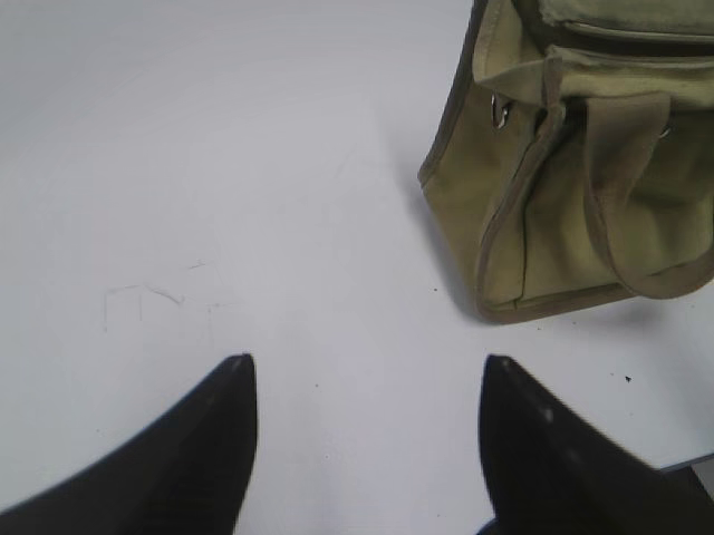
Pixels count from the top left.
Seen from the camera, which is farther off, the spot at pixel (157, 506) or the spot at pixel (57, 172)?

The spot at pixel (57, 172)

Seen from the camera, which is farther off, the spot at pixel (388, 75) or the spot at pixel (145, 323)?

The spot at pixel (388, 75)

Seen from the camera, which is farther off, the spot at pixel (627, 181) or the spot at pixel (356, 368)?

The spot at pixel (356, 368)

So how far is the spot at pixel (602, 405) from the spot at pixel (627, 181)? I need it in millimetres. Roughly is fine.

157 millimeters

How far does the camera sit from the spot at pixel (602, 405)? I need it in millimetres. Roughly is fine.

376 millimeters

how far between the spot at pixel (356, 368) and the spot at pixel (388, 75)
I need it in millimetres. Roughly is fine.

384 millimeters

